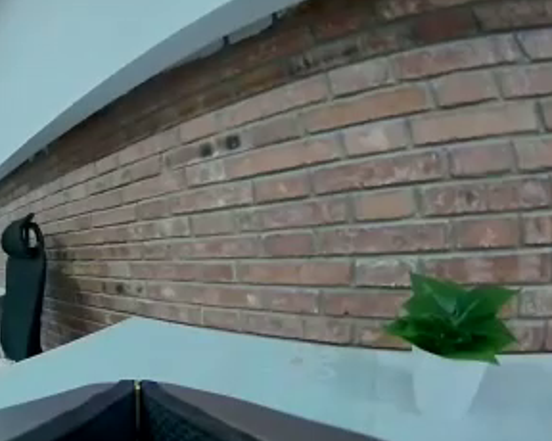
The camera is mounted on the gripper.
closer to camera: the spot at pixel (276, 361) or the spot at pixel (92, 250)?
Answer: The spot at pixel (276, 361), it seems.
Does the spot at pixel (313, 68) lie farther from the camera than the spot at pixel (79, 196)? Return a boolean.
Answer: false
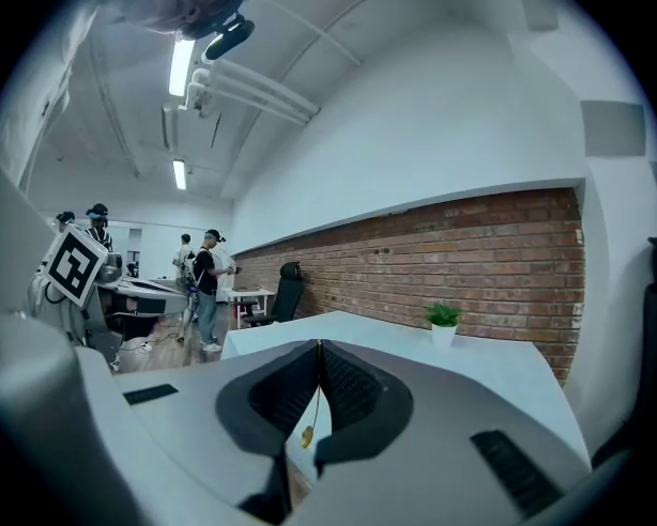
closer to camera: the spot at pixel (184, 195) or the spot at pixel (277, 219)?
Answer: The spot at pixel (277, 219), it seems.
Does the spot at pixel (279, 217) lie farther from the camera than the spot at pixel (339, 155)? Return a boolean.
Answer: true
